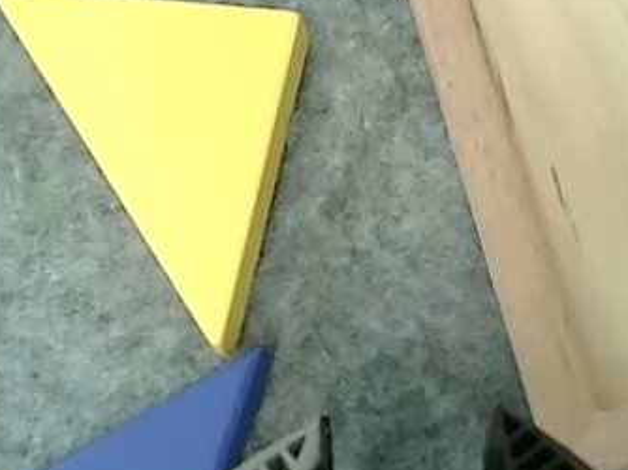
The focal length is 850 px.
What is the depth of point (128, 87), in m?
0.157
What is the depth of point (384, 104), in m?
0.156
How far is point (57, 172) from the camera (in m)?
0.162
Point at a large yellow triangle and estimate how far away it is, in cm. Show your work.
Location: (175, 91)
Endpoints: (103, 174), (306, 47)
Span in pixels = sqrt((306 - 103)^2 + (174 - 47)^2) = 239 px
Actual span ≈ 4.3 cm
Depth = focal length * actual span / span in pixels = 850 * 4.3 / 239 = 15.3 cm
